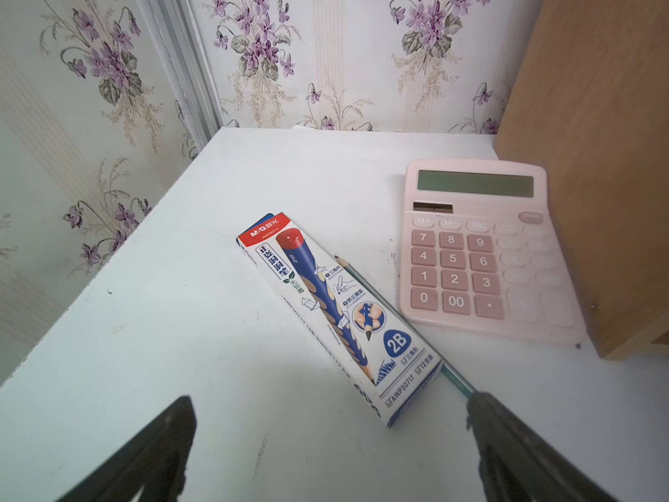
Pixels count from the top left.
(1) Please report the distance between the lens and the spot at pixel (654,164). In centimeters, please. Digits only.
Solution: 15.0
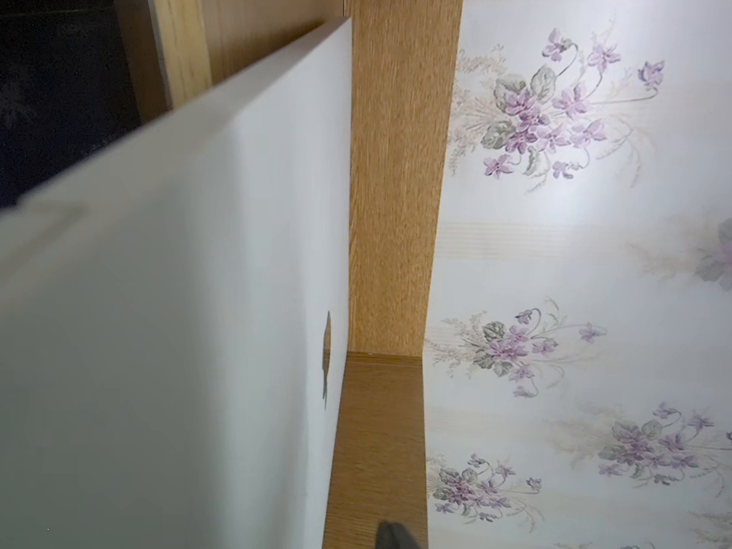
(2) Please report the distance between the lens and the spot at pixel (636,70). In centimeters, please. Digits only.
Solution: 41.3
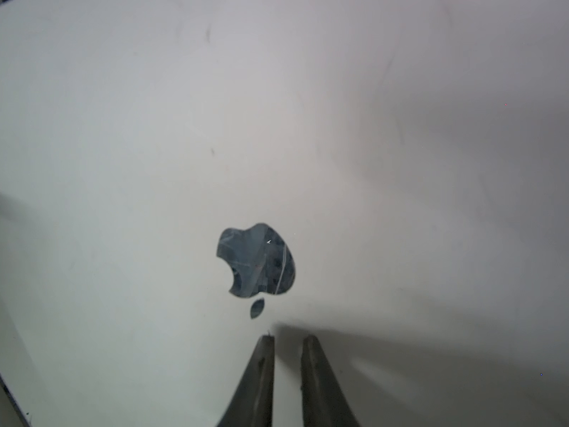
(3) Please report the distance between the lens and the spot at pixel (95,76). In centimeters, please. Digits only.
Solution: 12.0
